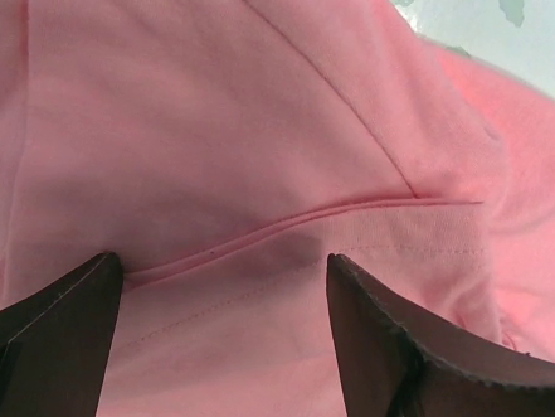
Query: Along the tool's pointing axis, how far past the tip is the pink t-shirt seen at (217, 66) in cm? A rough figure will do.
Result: 3 cm.
